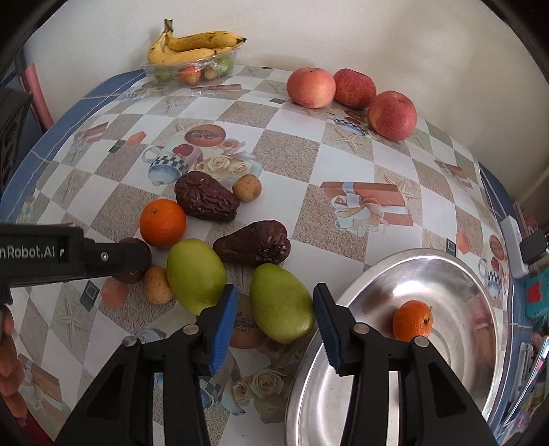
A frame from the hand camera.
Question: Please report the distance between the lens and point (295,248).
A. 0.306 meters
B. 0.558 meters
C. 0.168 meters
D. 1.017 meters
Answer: C. 0.168 meters

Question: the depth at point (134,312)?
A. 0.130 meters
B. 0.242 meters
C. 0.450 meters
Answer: A. 0.130 meters

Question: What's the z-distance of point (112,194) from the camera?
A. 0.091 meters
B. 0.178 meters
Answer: B. 0.178 meters

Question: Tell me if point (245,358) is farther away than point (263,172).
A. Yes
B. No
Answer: B. No

